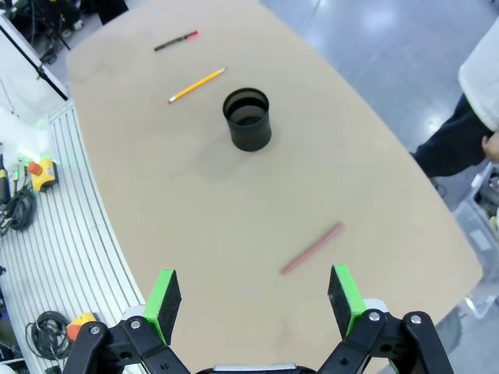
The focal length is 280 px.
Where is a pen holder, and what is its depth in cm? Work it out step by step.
Position in the image: (245, 108)
Endpoints: (244, 88), (249, 151)
Size in pixels = sqrt((249 - 244)**2 + (151 - 88)**2) = 63 px
Physical size ~ 12.2 cm
Distance from the camera = focal length * physical size / size in pixels = 280 * 12.2 / 63 = 54.2 cm
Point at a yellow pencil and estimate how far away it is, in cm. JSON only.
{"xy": [217, 73], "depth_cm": 62.2}
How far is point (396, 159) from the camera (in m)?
0.517
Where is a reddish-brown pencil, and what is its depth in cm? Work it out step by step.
Position in the image: (340, 226)
Endpoints: (281, 274), (344, 224)
Size in pixels = sqrt((344 - 281)**2 + (274 - 224)**2) = 80 px
Physical size ~ 14.2 cm
Distance from the camera = focal length * physical size / size in pixels = 280 * 14.2 / 80 = 49.7 cm
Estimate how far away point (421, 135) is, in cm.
150.7
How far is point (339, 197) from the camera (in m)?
0.509
